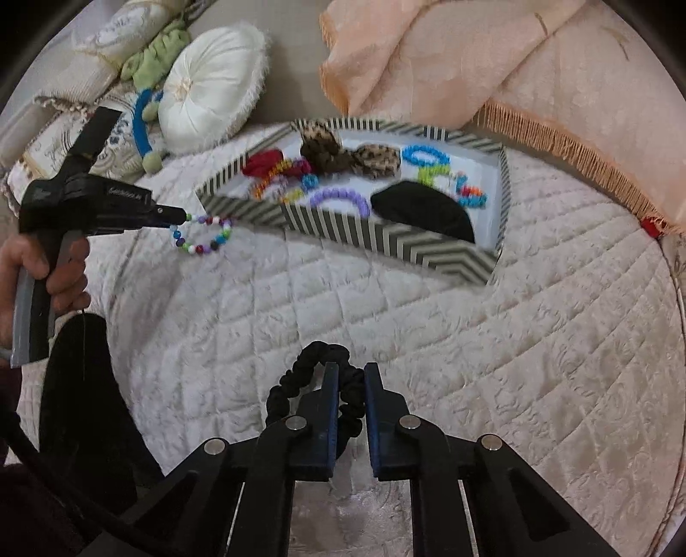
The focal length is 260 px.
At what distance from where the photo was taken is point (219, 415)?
0.150 metres

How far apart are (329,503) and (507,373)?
0.133 m

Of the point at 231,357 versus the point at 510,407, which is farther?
the point at 231,357

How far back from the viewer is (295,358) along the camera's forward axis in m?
0.167

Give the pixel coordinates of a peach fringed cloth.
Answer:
[471,59]

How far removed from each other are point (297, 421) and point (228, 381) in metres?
0.109

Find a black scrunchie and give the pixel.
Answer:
(299,377)

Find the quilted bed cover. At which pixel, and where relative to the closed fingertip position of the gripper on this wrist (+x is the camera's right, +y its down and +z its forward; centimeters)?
(471, 364), offset (7.9, 0.2, 2.2)

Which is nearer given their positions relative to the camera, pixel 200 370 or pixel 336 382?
pixel 336 382

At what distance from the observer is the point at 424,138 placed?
0.988 ft

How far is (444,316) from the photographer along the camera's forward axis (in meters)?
0.173

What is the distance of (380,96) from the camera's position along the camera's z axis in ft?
1.212

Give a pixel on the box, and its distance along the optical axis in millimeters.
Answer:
(386,239), 192 millimeters

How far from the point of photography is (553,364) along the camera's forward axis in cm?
13.8

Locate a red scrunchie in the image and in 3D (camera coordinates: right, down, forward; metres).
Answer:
[261, 164], at (-0.102, -0.173, 0.282)

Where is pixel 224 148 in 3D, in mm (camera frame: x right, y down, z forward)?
(-260, -337, 455)

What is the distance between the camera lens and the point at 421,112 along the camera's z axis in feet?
1.132

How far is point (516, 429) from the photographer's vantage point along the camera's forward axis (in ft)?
0.399

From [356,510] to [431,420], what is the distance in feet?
0.221

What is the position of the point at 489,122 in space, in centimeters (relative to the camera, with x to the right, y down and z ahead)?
(23.0, -29.0, 30.1)

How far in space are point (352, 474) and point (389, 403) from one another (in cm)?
6.6

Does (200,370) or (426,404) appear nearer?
(426,404)

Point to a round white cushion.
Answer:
(210,89)
